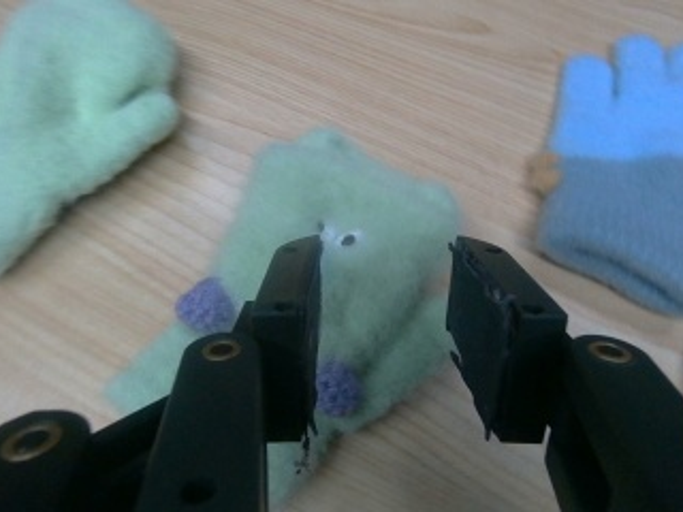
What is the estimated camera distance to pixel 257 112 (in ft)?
0.613

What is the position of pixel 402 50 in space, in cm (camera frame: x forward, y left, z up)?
(20.3, -2.7, 9.1)

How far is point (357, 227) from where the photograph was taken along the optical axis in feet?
0.412

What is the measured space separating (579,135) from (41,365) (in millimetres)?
204

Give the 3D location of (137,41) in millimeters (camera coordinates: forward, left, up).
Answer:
(166, 73, 77)

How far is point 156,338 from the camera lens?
14.8 cm

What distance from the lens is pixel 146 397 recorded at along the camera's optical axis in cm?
13.2

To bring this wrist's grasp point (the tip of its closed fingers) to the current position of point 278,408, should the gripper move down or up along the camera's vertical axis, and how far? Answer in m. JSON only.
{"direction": "down", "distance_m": 0.017}

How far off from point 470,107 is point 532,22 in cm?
6.3

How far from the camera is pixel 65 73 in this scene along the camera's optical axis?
0.163 metres

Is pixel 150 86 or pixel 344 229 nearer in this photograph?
pixel 344 229

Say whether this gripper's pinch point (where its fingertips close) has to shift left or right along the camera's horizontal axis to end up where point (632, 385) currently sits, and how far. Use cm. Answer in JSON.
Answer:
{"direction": "right", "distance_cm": 2.8}

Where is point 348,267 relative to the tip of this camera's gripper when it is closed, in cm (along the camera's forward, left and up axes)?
(0.9, 0.7, 0.3)

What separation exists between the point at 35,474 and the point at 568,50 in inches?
9.35

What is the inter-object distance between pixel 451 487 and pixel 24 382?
132mm

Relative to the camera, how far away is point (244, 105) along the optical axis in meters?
0.188

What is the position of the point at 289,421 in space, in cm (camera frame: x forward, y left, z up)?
(7.1, 0.8, -2.5)

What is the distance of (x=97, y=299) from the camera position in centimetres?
15.2

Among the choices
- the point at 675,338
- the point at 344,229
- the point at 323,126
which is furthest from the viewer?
the point at 323,126

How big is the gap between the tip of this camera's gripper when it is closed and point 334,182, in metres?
0.036

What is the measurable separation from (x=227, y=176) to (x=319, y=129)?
4.0cm

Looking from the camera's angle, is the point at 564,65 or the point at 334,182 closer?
the point at 334,182

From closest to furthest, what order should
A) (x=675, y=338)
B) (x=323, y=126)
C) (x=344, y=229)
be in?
(x=344, y=229) < (x=675, y=338) < (x=323, y=126)

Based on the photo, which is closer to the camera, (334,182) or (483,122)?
(334,182)

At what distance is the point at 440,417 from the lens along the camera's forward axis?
14.1cm

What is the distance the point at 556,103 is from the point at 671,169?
0.052 metres

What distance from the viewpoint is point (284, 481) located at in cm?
11.8
